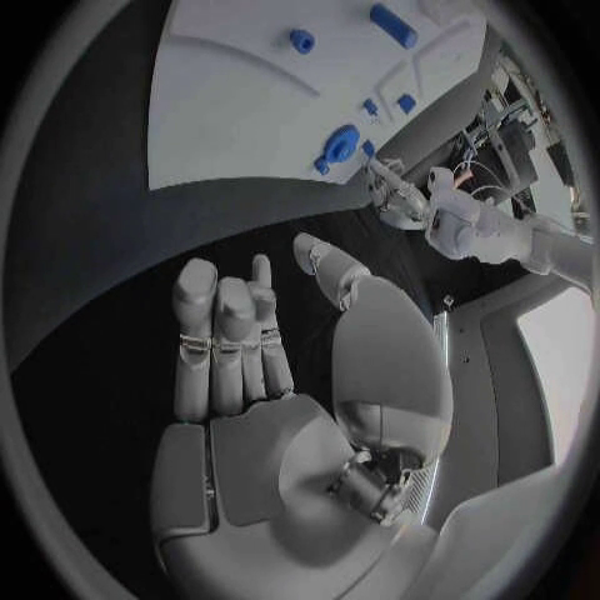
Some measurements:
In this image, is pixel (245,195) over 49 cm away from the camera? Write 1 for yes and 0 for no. 0
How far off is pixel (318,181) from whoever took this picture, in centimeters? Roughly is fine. 32 cm
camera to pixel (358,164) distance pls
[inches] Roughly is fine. 12 in
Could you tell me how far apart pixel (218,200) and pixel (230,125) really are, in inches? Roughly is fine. 4 in
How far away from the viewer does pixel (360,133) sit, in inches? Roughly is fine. 8 in
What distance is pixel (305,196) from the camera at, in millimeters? 353 mm
